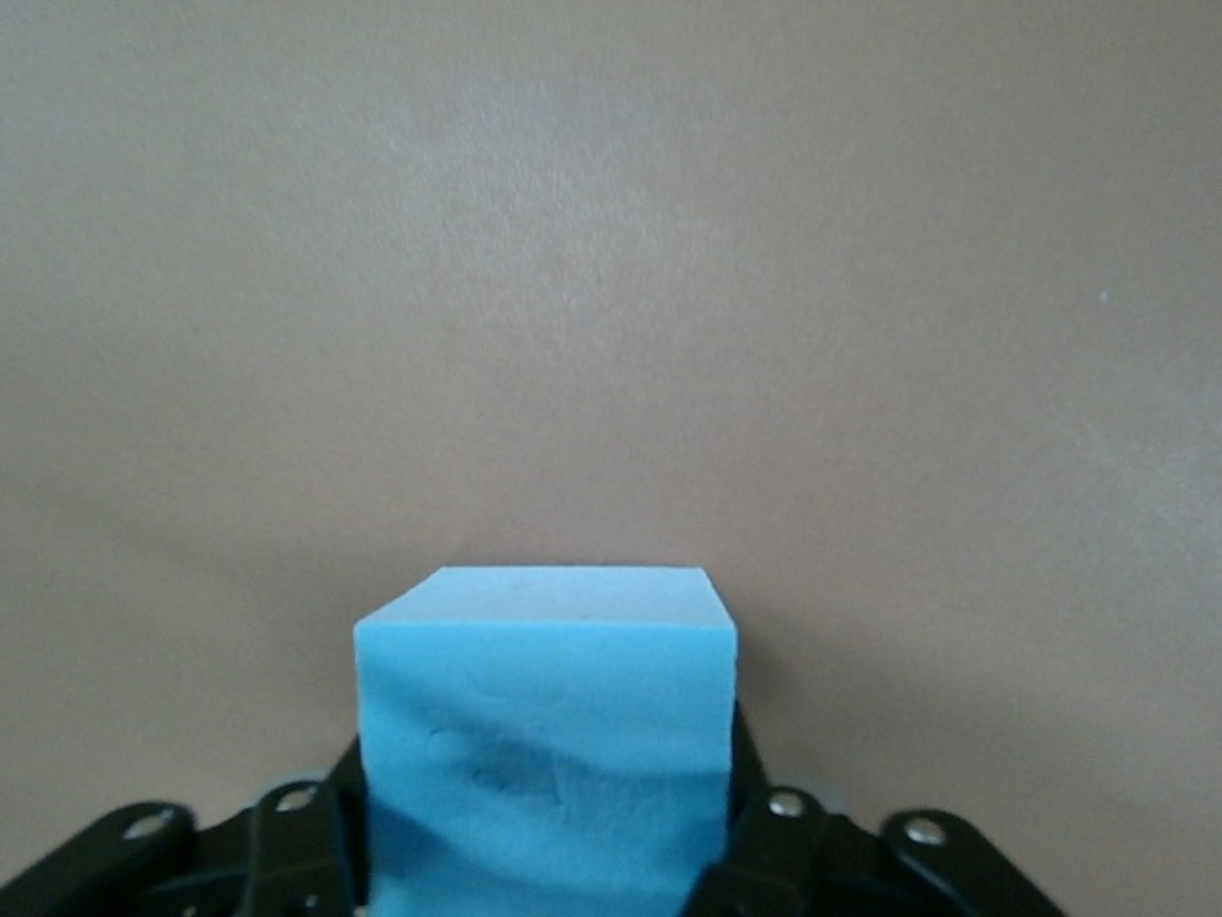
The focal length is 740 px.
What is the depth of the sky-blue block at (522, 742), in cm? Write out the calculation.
Real size ≈ 6.1 cm
Edges: (361, 742), (730, 742)
Size in the image = 730 - 361 = 369 px
Depth = focal length × real size / size in the image = 740 × 6.1 / 369 = 12.2 cm
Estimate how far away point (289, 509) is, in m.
0.177
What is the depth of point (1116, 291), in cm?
17.1
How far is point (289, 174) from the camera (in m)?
0.176
